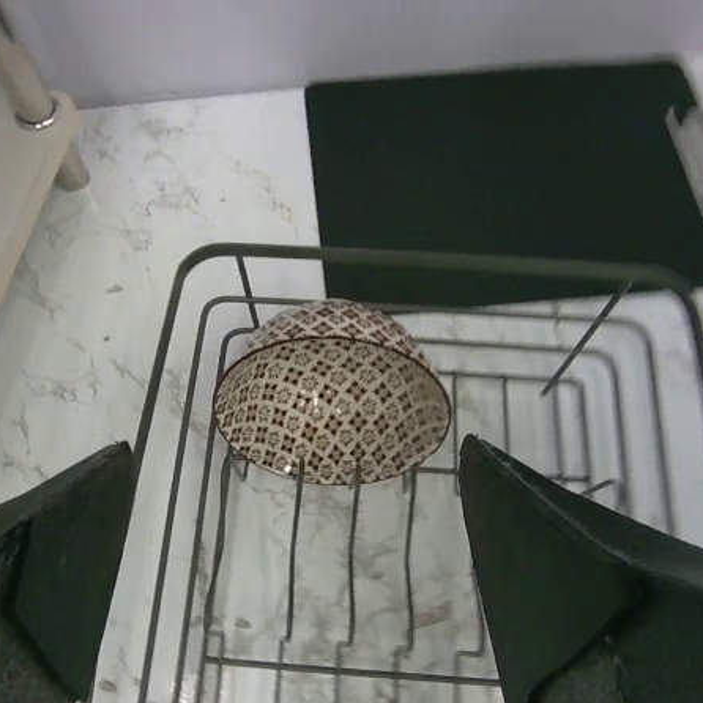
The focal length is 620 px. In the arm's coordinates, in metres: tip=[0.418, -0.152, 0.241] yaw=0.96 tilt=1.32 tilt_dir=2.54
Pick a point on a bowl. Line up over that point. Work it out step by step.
Bowl: pixel (333, 393)
Spot straight below the gripper: (307, 580)
Offset right in the picture ~ 0.016 m
Offset up in the picture ~ 0.094 m
Picture right, in the arm's axes = (cos(yaw), sin(yaw)) = (cos(0.96), sin(0.96)) = (0.574, 0.819)
Picture up, in the arm's axes = (-sin(yaw), cos(yaw)) = (-0.819, 0.574)
Move = offset right * picture right + offset up * picture up = 0.016 * (0.574, 0.819) + 0.094 * (-0.819, 0.574) = (-0.068, 0.067) m
New position = tip + move = (0.418, -0.152) + (-0.068, 0.067) = (0.350, -0.085) m
Length of the move = sqrt((-0.068)**2 + 0.067**2) = 0.095 m
Lined up before moving (within 0.02 m)? 0.095 >= 0.02, so no
